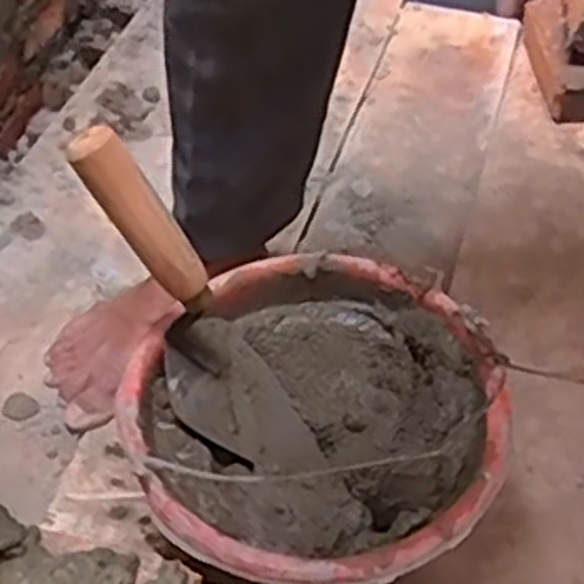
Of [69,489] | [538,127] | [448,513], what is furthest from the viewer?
[538,127]

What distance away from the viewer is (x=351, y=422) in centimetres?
66.3

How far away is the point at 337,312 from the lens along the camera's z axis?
27.20 inches

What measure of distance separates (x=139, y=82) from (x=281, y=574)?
2.304 feet

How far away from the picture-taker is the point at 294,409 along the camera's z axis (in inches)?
26.75

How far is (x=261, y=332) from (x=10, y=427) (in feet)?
0.778

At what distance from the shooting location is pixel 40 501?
72.8 centimetres

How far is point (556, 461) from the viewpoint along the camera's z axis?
751 millimetres

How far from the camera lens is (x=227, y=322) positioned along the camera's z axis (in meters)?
0.677

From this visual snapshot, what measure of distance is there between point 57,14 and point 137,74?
0.373ft

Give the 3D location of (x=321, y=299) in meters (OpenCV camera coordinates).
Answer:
(0.021, 0.006, 0.691)

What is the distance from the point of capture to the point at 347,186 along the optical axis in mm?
974

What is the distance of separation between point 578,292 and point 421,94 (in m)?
0.338

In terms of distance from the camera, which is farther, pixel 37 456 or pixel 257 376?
pixel 37 456

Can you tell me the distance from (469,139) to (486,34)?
19.2cm

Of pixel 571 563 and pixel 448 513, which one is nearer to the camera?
pixel 448 513

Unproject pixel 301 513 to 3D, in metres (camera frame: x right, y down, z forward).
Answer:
(0.006, 0.135, 0.578)

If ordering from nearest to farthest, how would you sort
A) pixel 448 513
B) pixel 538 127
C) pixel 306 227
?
pixel 448 513, pixel 306 227, pixel 538 127

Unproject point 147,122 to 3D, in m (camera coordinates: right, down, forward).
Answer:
(-0.152, -0.179, 1.032)

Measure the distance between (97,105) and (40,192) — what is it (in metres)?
0.144

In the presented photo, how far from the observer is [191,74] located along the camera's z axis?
64.9cm

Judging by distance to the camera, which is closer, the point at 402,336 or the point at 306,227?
the point at 402,336

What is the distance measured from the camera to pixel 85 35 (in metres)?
1.157
